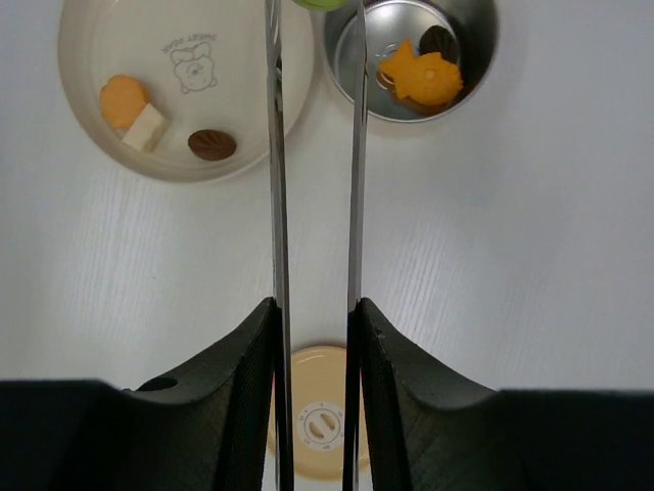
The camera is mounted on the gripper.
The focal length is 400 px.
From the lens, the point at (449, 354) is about 13 in away.
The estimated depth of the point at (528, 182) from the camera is 13 in.
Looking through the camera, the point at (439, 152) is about 13 in away.
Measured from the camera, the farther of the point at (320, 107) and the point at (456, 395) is the point at (320, 107).
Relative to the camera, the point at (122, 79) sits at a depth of 12 in.
